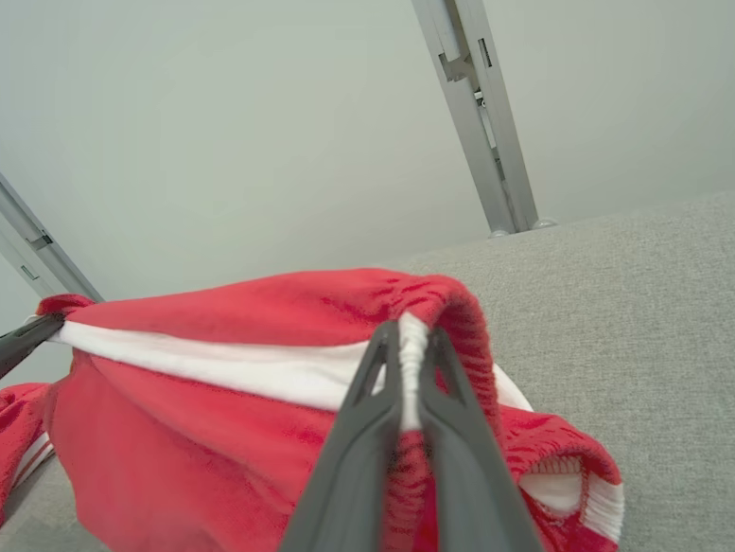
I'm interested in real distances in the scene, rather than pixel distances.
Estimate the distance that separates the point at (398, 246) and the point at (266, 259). Best guess: 27.4 cm.
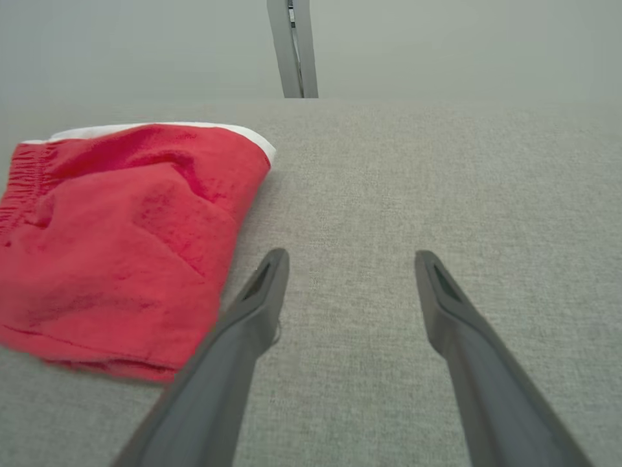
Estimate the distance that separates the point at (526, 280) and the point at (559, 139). Best guess: 18.0 cm.
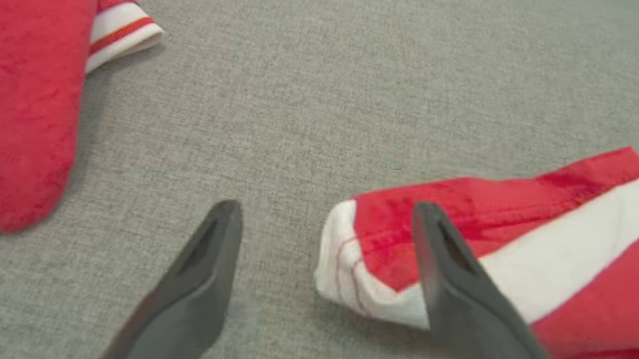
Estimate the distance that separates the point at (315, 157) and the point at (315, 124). Best guess: 1.8 cm.
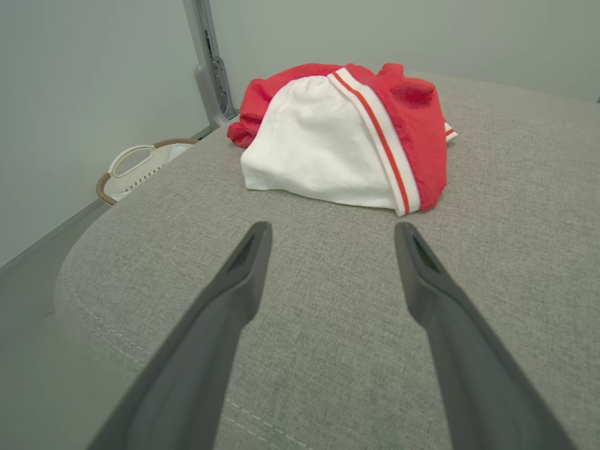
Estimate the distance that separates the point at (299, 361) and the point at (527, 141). Best guess: 27.4 cm.
